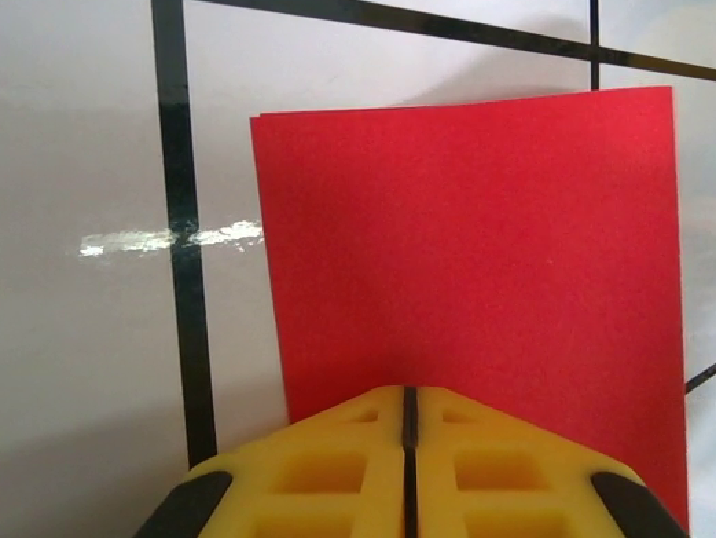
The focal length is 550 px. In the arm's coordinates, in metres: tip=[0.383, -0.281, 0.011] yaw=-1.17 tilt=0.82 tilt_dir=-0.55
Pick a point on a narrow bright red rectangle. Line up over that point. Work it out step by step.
Narrow bright red rectangle: pixel (474, 252)
Going straight down, the gripper lands at: (396, 405)
Gap right in the image ≈ 0.017 m
Gap up in the image ≈ 0.027 m
Image right, in the arm's axes = (cos(yaw), sin(yaw)) = (cos(-1.17), sin(-1.17)) = (0.390, -0.921)
Image up, in the arm's axes = (-sin(yaw), cos(yaw)) = (0.921, 0.390)
Move = gap right · image right + gap up · image up = 0.017 · (0.390, -0.921) + 0.027 · (0.921, 0.390) = (0.031, -0.005) m
New position = tip + move = (0.383, -0.281) + (0.031, -0.005) = (0.414, -0.286) m
Length of the move = √(0.031² + (-0.005)²) = 0.031 m
Lined up before the move (within 0.02 m)? 0.031 ≥ 0.02, so no
